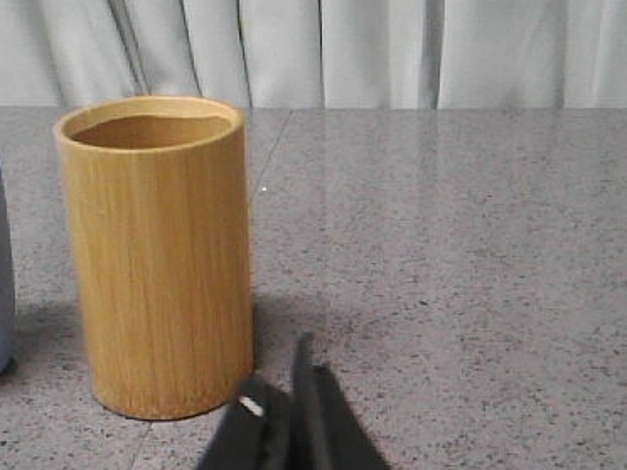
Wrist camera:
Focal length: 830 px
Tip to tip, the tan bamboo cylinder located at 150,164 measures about 15.1 cm.
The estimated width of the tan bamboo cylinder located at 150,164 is 7.5 cm.
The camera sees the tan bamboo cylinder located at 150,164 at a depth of 32.7 cm.
